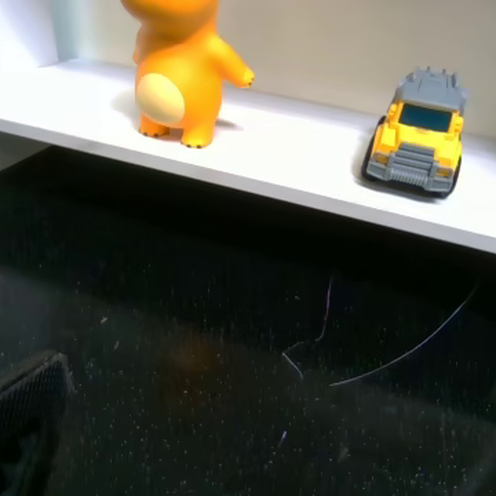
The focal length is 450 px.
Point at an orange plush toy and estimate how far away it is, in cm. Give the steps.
Location: (185, 59)
Opposite edges: (136, 77), (244, 62)
Size in pixels = √((244 - 136)² + (77 - 62)²) = 109 px
Actual size ≈ 7.8 cm
Depth = focal length · actual size / size in pixels = 450 · 7.8 / 109 = 32.2 cm
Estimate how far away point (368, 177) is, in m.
0.33
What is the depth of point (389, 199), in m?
0.30
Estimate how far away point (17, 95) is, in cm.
40.5
